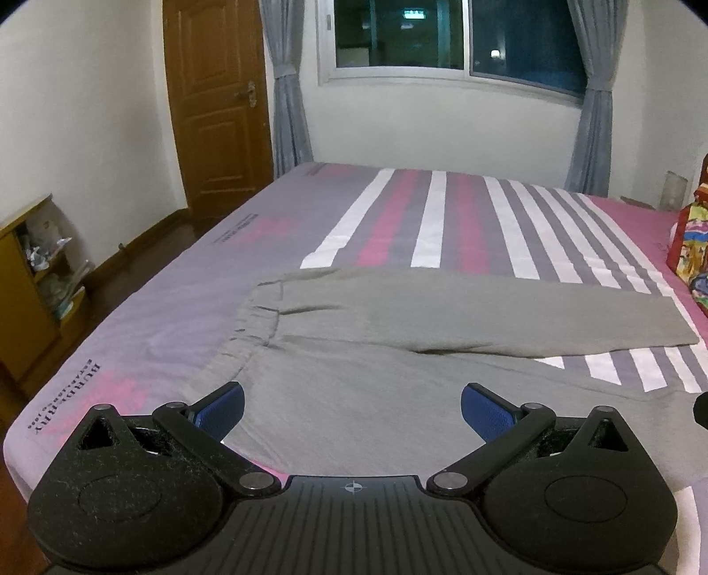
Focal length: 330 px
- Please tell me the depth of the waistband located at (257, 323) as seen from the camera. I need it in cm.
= 44
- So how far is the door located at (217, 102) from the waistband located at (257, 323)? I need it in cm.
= 216
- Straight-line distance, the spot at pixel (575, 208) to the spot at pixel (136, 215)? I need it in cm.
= 261
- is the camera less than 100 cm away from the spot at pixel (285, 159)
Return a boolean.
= false
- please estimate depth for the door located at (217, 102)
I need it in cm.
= 181
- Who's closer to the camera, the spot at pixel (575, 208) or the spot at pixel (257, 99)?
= spot at pixel (575, 208)
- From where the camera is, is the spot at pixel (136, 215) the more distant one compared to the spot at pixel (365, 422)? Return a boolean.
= true
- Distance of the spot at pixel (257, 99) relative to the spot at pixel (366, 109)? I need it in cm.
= 73
